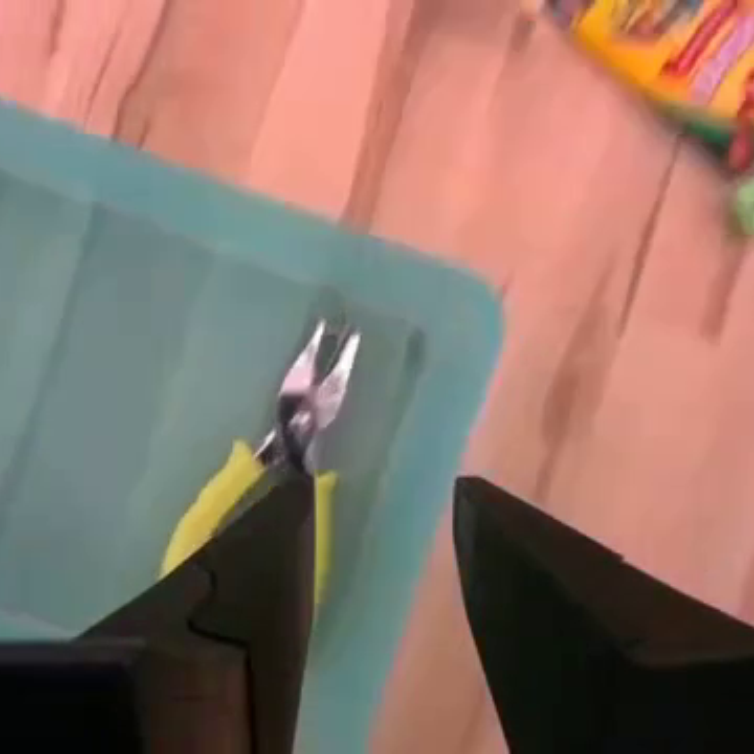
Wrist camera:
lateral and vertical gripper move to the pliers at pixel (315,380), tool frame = left: 1.4 centimeters and down: 3.5 centimeters
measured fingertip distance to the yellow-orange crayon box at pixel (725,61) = 29.1 centimeters
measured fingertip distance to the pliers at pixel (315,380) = 16.1 centimeters
